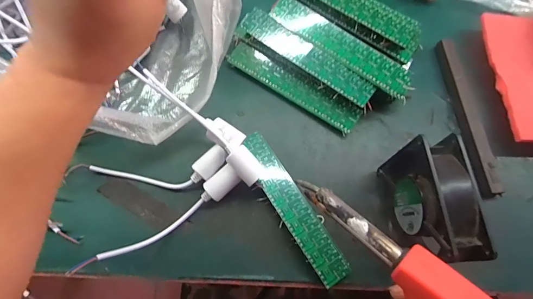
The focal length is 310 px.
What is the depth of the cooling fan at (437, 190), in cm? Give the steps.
Opposite edges: (419, 134), (458, 262)
Actual size: about 14.3 cm
Size in the image = sqrt((458 - 419)^2 + (262 - 134)^2) = 134 px
Distance = focal length * actual size / size in the image = 310 * 14.3 / 134 = 33.1 cm
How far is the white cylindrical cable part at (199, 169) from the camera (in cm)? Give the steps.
Opposite edges: (91, 171), (223, 149)
Actual size: about 16.6 cm
Size in the image = sqrt((223 - 91)^2 + (171 - 149)^2) = 134 px
Distance = focal length * actual size / size in the image = 310 * 16.6 / 134 = 38.4 cm
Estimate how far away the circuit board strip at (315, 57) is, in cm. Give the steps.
Opposite edges: (245, 15), (369, 99)
Actual size: about 20.5 cm
Size in the image = sqrt((369 - 245)^2 + (99 - 15)^2) = 150 px
Distance = focal length * actual size / size in the image = 310 * 20.5 / 150 = 42.4 cm
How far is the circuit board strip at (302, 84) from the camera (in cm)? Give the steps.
Opposite edges: (234, 47), (355, 123)
Actual size: about 20.5 cm
Size in the image = sqrt((355 - 234)^2 + (123 - 47)^2) = 143 px
Distance = focal length * actual size / size in the image = 310 * 20.5 / 143 = 44.4 cm
